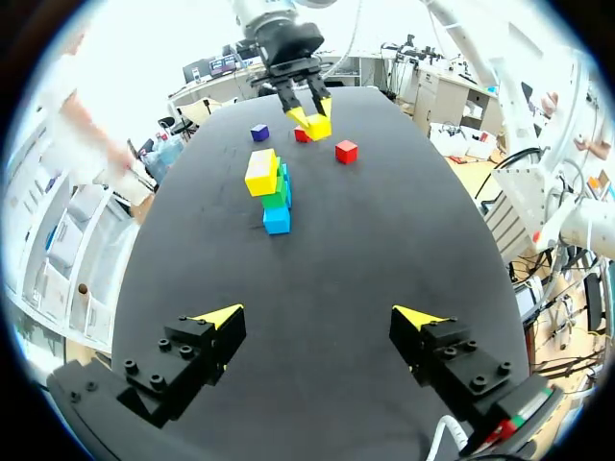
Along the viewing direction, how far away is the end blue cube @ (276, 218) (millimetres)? 261
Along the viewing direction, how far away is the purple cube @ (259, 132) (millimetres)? 414
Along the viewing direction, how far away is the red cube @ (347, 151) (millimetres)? 335
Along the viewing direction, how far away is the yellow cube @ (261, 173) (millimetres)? 225
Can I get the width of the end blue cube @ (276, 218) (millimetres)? 36
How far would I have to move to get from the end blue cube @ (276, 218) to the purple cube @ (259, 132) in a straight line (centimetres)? 27.8
